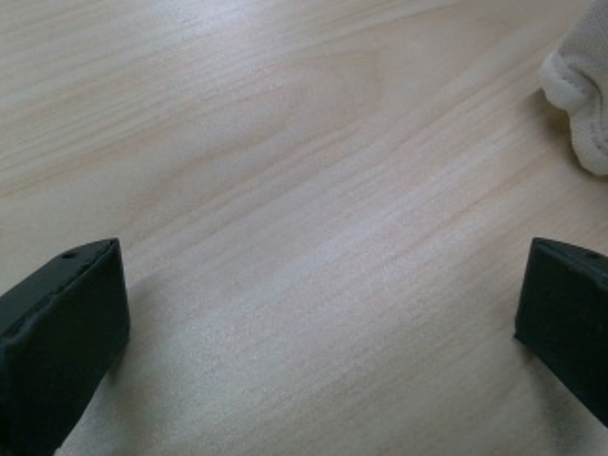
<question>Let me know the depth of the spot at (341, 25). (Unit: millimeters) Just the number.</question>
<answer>151</answer>
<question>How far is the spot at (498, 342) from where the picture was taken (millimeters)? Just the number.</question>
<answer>103</answer>
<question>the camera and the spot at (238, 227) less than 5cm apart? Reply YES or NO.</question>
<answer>NO</answer>
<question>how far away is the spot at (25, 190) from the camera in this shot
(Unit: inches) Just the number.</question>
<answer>4.5</answer>
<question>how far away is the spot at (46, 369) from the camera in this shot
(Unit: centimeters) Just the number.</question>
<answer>5.9</answer>
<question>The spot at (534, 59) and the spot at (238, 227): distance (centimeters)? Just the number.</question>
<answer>12.0</answer>
